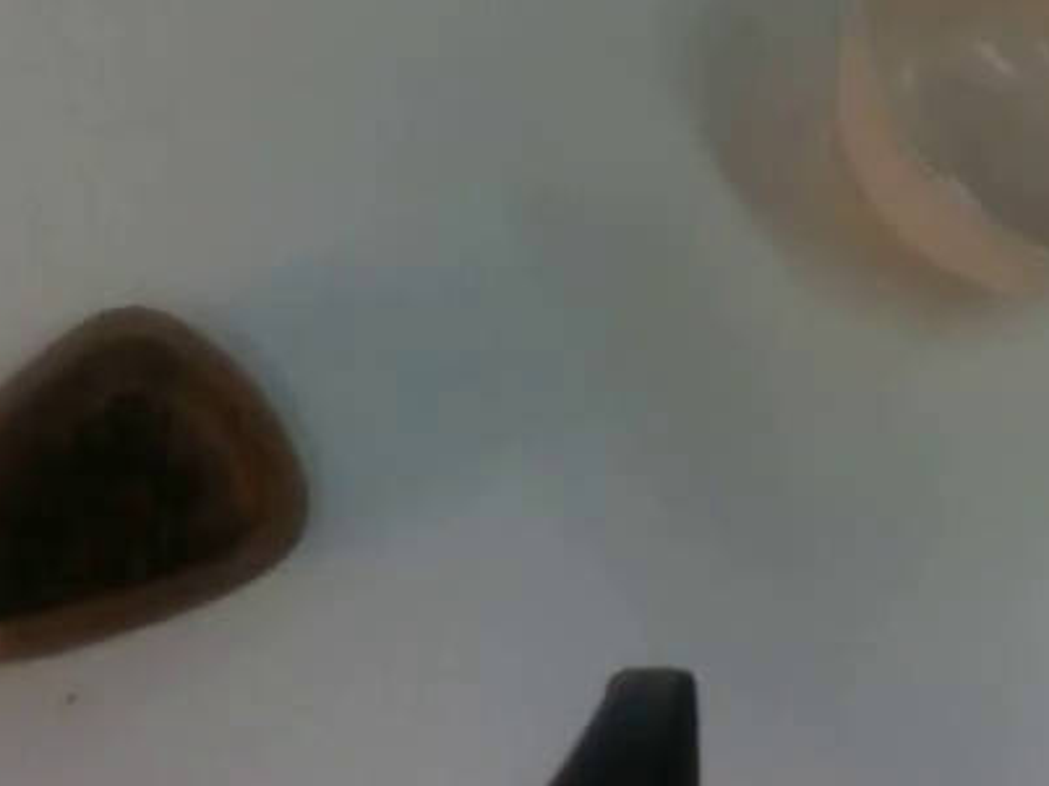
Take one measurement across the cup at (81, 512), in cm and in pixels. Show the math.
Physical span ≈ 7.0 cm
Edge pixels: (23, 366), (129, 631)
Apparent span = √((129 - 23)² + (631 - 366)²) = 285 px
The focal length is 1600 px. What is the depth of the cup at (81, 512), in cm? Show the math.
Depth = focal length · physical span / apparent span = 1600 · 7.0 / 285 = 39.3 cm
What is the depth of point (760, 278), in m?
0.48
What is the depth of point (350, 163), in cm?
45.6
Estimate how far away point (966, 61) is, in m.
0.55
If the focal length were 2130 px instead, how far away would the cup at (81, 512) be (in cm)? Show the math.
Depth = focal length · physical span / apparent span = 2130 · 7.0 / 285 = 52.3 cm
